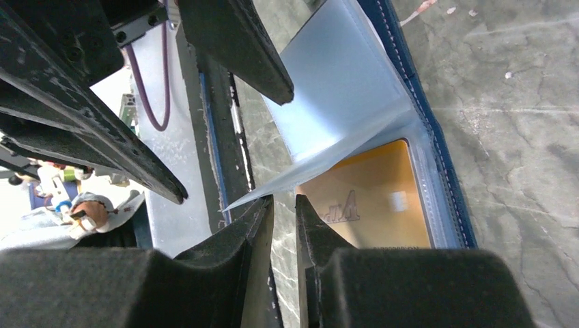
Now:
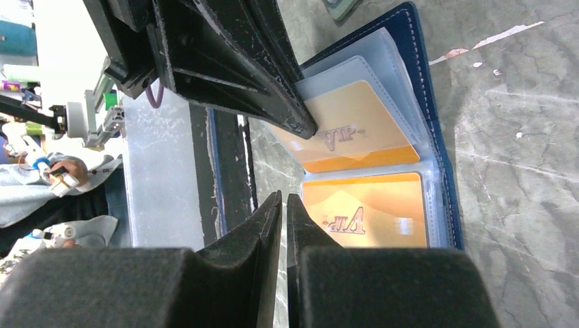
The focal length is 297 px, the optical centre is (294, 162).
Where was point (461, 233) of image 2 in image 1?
[463, 201]
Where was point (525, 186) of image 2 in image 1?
[525, 132]
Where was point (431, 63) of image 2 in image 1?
[403, 23]
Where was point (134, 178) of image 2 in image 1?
[154, 208]
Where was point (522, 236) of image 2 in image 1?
[532, 191]
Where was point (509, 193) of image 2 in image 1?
[508, 144]
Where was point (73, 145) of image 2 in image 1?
[101, 182]
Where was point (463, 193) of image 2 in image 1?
[458, 154]
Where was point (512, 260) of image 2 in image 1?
[525, 222]
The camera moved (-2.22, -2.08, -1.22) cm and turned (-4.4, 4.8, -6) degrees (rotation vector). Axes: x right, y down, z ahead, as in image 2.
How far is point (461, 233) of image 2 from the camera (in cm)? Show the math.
In image 1: (463, 201)
Lens distortion: small
With the camera's turn undone = (463, 201) rotated by (4.4, -4.8, 6) degrees = (427, 192)
Disparity in y = 192 − 233 = -41 px
Pixels from centre = 192 − 162 = 30 px
Depth = (focal length × move down − pixels from centre × move ahead) ÷ disparity = (297 × (-2.08) − 30 × (-1.22)) ÷ (-41) = (-617.76 − (-36.6)) ÷ (-41) = -581.16 ÷ (-41) = 14.2 cm
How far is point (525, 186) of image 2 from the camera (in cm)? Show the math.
In image 1: (525, 132)
Lens distortion: small
With the camera's turn undone = (525, 132) rotated by (4.4, -4.8, 6) degrees = (492, 133)
Disparity in y = 133 − 186 = -53 px
Pixels from centre = 133 − 162 = -29 px
Depth = (focal length × move down − pixels from centre × move ahead) ÷ disparity = (297 × (-2.08) − (-29) × (-1.22)) ÷ (-53) = (-617.76 − 35.38) ÷ (-53) = -653.14 ÷ (-53) = 12.3 cm
